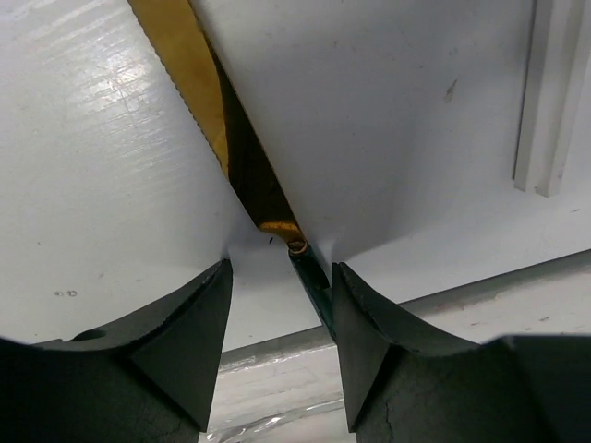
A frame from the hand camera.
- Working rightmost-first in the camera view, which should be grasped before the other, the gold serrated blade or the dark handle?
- the dark handle
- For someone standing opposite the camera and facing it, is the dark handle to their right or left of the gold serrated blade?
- left
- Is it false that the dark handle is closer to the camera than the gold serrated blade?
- yes
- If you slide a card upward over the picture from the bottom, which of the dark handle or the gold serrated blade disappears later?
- the gold serrated blade
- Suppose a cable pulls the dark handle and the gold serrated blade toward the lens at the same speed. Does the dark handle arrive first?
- no
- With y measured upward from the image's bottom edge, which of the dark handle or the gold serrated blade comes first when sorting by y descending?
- the gold serrated blade
